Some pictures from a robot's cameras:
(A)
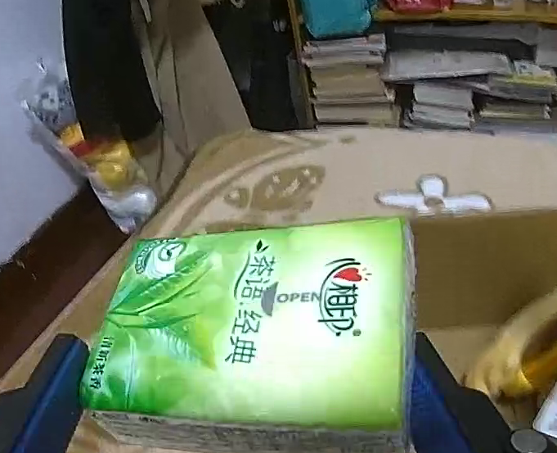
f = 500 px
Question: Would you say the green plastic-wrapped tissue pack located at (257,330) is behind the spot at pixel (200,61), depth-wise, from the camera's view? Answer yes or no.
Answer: no

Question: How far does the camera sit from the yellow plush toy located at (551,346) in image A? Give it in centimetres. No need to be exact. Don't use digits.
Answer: twenty-six centimetres

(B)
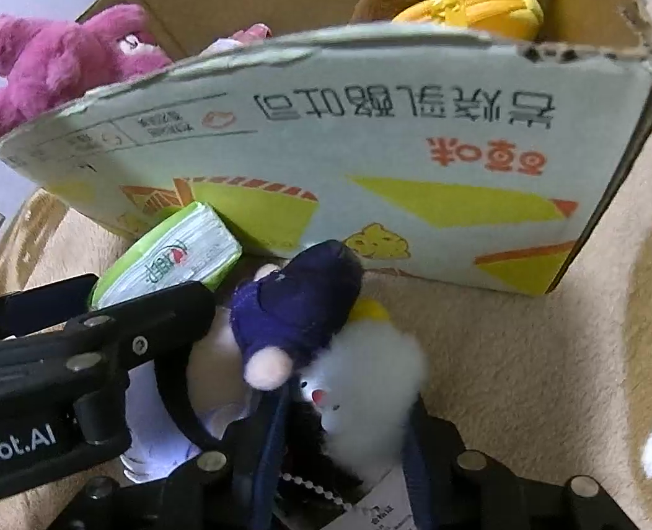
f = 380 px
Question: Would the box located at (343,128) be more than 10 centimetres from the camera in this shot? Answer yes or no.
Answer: no

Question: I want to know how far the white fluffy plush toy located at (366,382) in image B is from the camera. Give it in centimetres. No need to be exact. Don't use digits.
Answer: ten centimetres

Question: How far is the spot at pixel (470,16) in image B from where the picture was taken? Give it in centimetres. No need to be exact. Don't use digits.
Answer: nine centimetres

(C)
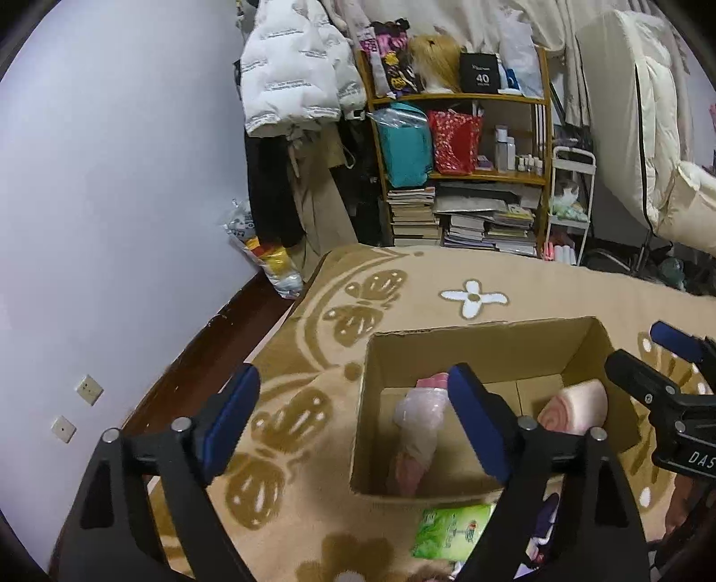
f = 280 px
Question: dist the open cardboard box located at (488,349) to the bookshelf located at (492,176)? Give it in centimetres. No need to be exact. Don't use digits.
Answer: ninety-two centimetres

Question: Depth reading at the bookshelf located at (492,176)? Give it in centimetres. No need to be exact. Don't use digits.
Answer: ninety-one centimetres

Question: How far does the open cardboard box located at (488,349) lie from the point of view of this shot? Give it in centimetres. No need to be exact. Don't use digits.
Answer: twenty-five centimetres

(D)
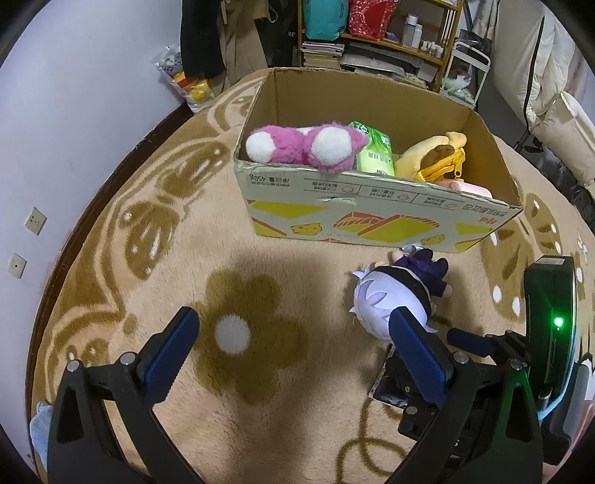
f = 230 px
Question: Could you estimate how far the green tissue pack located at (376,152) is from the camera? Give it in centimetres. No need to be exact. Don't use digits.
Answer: twenty-two centimetres

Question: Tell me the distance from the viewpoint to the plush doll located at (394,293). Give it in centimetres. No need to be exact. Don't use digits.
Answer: sixteen centimetres

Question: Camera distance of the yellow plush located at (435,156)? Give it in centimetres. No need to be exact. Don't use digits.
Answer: nineteen centimetres

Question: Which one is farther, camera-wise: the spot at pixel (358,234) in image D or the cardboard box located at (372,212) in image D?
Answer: the spot at pixel (358,234) in image D

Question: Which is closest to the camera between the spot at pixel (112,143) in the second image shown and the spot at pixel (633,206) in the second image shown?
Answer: the spot at pixel (112,143) in the second image shown

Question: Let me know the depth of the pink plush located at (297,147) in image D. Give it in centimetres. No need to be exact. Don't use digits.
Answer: thirteen centimetres

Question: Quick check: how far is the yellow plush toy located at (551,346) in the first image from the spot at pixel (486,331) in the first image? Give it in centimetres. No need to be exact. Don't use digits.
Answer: nine centimetres

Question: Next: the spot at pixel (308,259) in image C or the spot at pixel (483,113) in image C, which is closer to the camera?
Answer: the spot at pixel (483,113) in image C

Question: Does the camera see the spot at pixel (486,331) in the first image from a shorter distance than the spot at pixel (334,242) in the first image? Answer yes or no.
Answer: no

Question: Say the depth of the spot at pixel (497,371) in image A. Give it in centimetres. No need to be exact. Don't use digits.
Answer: twenty-seven centimetres

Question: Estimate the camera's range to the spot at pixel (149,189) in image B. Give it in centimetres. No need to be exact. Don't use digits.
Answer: thirteen centimetres

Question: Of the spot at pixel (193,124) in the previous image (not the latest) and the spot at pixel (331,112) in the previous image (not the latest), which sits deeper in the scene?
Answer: the spot at pixel (193,124) in the previous image (not the latest)

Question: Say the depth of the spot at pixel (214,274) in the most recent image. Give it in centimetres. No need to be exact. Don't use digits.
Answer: twenty-one centimetres

